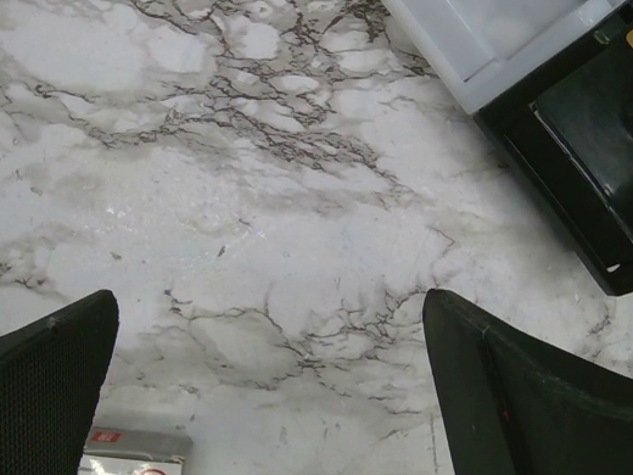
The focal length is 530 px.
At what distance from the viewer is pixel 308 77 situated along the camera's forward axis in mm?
292

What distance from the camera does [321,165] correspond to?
291 mm

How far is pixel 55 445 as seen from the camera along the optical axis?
4.24 inches

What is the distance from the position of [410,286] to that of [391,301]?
14mm

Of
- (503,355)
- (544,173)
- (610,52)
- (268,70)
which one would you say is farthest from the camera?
(610,52)

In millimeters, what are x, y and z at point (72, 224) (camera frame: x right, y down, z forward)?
(-129, -7, 273)

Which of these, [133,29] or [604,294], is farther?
[604,294]

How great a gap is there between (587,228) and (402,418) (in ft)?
0.454

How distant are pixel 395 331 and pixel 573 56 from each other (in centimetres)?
16.0

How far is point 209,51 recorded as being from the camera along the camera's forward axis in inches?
11.24

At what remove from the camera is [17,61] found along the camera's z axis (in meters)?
0.273

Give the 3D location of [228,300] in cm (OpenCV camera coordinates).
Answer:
(-4.8, 3.4, 28.1)

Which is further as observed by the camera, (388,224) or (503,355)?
(388,224)

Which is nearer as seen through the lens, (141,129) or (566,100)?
(141,129)

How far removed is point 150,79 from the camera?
0.922ft

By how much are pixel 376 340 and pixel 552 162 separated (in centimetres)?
12.8

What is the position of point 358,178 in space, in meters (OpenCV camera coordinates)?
(0.023, -0.033, 0.293)

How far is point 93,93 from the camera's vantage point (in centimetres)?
27.7

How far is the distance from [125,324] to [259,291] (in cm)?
7.3

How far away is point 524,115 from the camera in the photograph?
261 mm

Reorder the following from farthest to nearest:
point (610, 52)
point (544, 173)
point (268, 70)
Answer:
point (610, 52) → point (268, 70) → point (544, 173)

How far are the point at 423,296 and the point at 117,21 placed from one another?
225 mm

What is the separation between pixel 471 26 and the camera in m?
0.259
